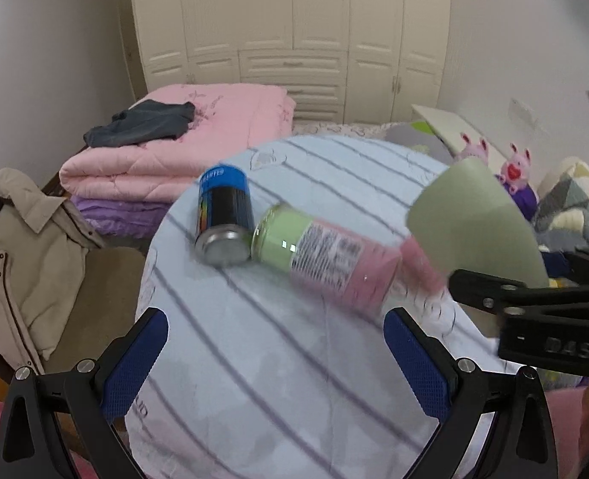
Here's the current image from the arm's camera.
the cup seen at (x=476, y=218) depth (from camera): 11.7 cm
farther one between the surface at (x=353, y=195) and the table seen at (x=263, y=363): The surface at (x=353, y=195)
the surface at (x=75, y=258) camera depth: 55.6 cm
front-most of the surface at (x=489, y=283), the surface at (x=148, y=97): The surface at (x=489, y=283)
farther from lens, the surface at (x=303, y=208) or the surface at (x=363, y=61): The surface at (x=363, y=61)
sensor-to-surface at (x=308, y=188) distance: 36.5 cm
